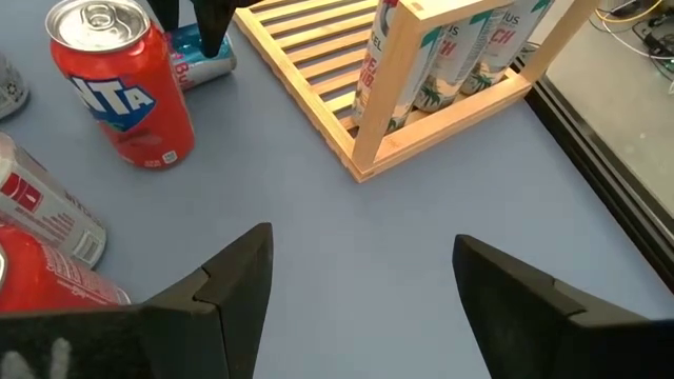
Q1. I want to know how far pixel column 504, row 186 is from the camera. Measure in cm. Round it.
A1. 35 cm

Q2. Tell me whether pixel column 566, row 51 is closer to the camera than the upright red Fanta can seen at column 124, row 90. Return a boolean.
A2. false

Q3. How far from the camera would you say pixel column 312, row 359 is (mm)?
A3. 242 mm

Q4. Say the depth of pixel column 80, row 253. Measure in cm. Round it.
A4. 23 cm

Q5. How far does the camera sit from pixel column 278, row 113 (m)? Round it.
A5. 0.35 m

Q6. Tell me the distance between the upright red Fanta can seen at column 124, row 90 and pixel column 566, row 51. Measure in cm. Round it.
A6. 260 cm

